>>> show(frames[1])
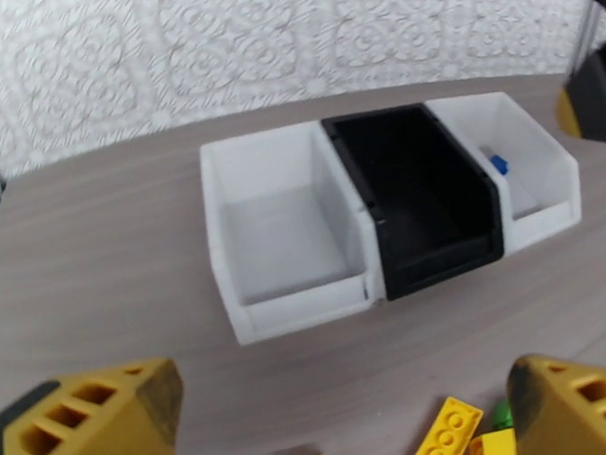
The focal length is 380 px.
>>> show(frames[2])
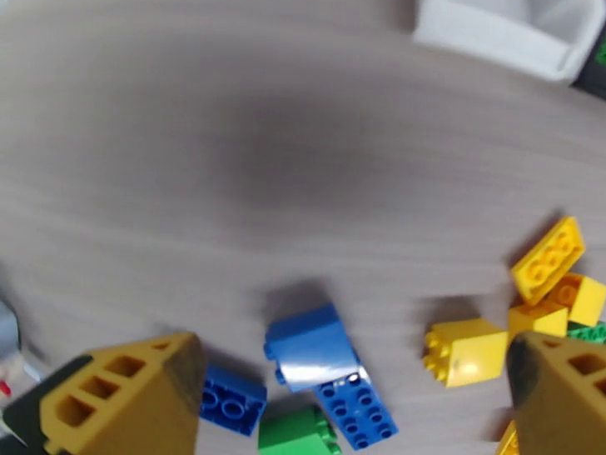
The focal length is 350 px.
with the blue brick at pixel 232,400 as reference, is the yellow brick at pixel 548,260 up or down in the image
Up
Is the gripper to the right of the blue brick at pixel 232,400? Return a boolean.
True
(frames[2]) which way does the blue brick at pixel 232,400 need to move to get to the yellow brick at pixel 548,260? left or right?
Right
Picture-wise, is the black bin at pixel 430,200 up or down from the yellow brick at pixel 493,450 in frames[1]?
Up
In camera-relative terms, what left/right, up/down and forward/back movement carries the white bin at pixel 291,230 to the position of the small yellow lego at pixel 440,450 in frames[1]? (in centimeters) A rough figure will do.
Right by 12 centimeters, then down by 15 centimeters, then back by 16 centimeters
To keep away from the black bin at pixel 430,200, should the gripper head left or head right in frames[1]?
Left
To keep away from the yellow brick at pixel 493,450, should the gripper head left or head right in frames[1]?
Left
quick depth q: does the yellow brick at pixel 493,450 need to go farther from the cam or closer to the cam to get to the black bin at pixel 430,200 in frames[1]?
Farther
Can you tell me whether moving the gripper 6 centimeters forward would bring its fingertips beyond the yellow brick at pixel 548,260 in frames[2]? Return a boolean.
False
